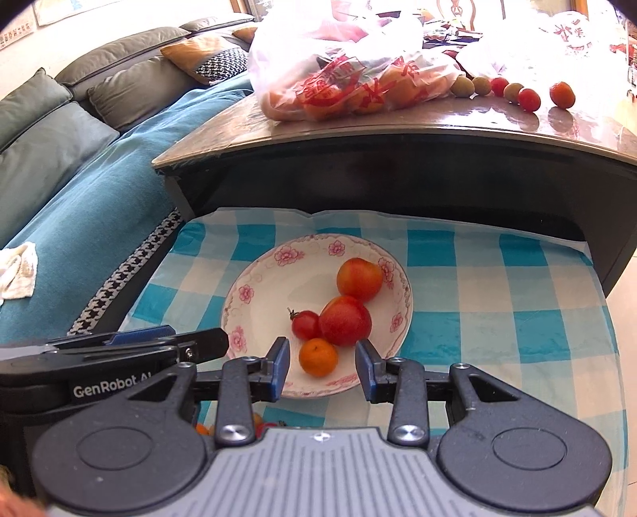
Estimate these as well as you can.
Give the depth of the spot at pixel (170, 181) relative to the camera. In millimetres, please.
It's 365 millimetres away.

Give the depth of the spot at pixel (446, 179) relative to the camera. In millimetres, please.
It's 274 millimetres away.

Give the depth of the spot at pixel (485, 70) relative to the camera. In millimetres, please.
It's 271 millimetres away.

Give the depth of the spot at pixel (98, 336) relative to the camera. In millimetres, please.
It's 156 millimetres away.

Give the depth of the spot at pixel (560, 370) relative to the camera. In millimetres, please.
It's 192 millimetres away.

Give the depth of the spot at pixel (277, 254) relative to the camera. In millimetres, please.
It's 333 millimetres away.

